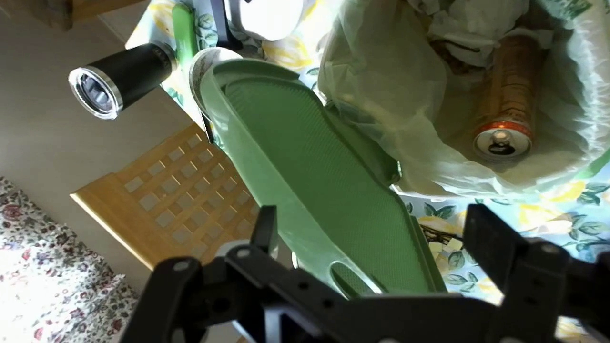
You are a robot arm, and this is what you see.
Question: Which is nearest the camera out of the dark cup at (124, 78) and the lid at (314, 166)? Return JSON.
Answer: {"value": "lid"}

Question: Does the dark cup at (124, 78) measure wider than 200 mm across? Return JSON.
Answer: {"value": false}

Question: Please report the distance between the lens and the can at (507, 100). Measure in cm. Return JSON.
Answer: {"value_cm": 36.1}

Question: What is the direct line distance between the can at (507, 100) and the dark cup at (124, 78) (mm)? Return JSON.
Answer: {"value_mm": 578}

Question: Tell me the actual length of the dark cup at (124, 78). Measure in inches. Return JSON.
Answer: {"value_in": 6.9}

